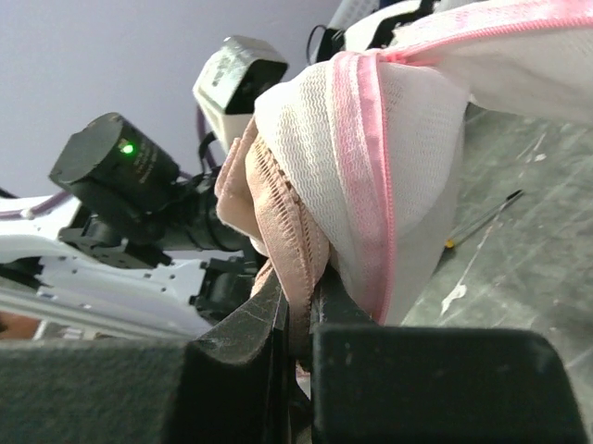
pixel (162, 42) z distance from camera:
0.694 m
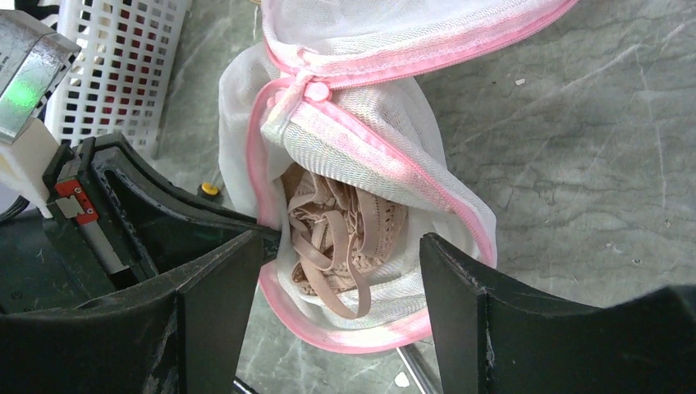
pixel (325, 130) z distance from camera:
0.134 m
